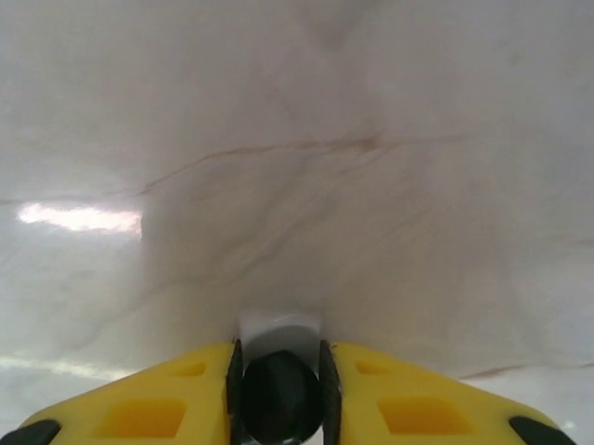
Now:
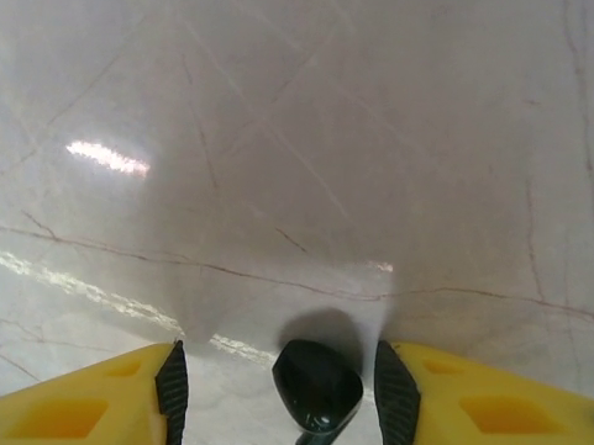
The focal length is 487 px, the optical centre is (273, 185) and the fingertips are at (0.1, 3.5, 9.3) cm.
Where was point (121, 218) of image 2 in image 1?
out of view
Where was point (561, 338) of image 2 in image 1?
[342, 182]
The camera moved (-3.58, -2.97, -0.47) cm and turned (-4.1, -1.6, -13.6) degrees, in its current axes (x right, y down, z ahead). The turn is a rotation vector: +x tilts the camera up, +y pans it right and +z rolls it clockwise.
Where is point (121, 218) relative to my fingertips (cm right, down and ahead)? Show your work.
Same point in image 1: out of view, so can't triangulate
Depth by eye: about 8.6 cm
Right of the camera = (x - centre x) * depth / focal length = (121 - 273) * 8.6 / 487 = -2.7 cm
Down from the camera = (y - centre y) * depth / focal length = (218 - 185) * 8.6 / 487 = 0.6 cm
Offset = (right, down, depth) - fingertips = (-2.7, 0.6, 8.6) - (0.1, 3.5, 9.3) = (-2.8, -2.9, -0.7) cm
Between the fingers? no
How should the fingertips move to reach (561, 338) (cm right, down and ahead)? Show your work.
Same point in image 1: (342, 182)
Lens distortion: small
With the camera's turn undone = (342, 182) rotated by (4.1, 1.6, 13.6) degrees = (359, 165)
Disparity in x = 359 - 561 = -202 px
Pixels from centre = 359 - 273 = 86 px
Depth = (focal length * move right - pixels from centre * move ahead) / disparity = (487 * (-3.58) - 86 * (-0.47)) / (-202) = (-1743.46 - (-40.42)) / (-202) = -1703.04 / (-202) = 8.4 cm
Right of the camera = (x - centre x) * depth / focal length = (561 - 273) * 8.4 / 487 = 5.0 cm
Down from the camera = (y - centre y) * depth / focal length = (338 - 185) * 8.4 / 487 = 2.6 cm
Offset = (right, down, depth) - fingertips = (5.0, 2.6, 8.4) - (0.1, 3.5, 9.3) = (4.9, -0.9, -0.9) cm
Between the fingers? maybe
